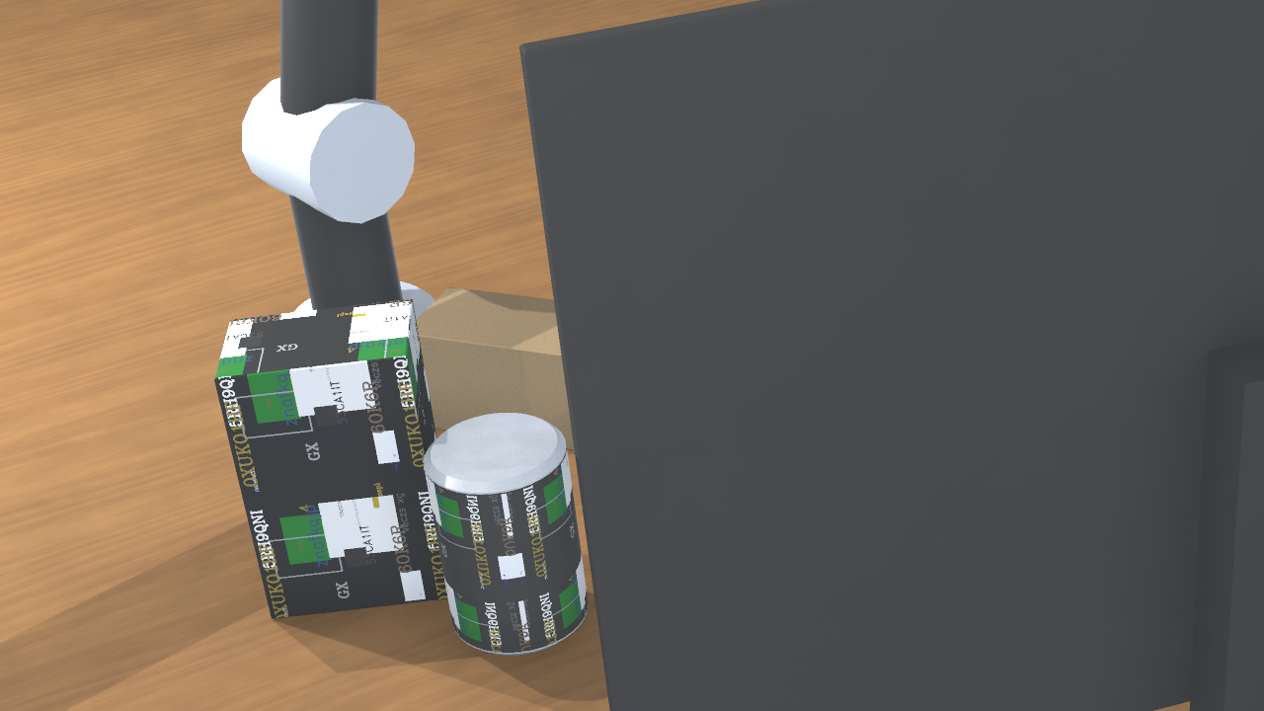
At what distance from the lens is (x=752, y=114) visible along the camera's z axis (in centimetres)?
59.9

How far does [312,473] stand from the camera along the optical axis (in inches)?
40.55

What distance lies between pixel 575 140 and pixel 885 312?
0.13 m

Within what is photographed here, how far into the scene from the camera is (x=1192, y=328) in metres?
0.68

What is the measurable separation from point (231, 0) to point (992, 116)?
60.57 inches

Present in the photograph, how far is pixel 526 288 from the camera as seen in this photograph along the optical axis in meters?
1.39

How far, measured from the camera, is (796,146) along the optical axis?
1.995ft

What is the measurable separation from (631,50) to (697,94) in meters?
0.03

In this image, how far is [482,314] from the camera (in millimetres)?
1217

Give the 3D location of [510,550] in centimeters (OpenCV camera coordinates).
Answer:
(-6.2, 9.9, 98.8)

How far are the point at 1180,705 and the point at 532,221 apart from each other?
2.301 feet

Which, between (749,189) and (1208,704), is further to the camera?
(1208,704)

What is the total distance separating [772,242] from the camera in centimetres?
62.2

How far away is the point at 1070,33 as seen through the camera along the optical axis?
0.61m

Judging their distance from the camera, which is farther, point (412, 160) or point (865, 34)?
point (412, 160)

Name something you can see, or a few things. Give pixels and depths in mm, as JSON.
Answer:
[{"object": "box", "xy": [334, 455], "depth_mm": 1025}]

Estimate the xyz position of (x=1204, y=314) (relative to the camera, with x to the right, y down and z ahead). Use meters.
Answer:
(0.200, -0.014, 0.677)
